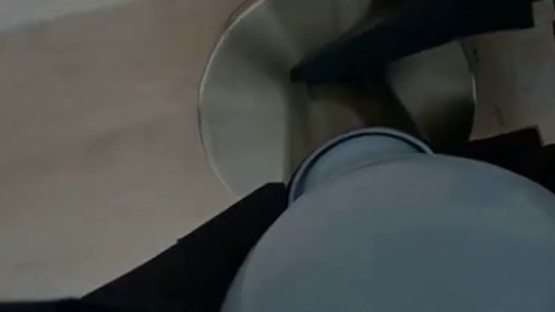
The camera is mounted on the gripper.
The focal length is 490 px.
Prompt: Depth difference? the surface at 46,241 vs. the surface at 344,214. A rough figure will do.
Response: roughly 152 millimeters

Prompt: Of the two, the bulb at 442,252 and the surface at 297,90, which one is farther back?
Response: the surface at 297,90

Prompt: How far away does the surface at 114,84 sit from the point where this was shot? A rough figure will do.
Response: roughly 192 millimeters

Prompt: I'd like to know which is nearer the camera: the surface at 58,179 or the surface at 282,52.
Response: the surface at 282,52

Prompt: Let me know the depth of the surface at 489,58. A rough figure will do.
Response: roughly 186 millimeters

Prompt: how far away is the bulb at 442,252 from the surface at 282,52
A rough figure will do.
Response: roughly 130 millimeters

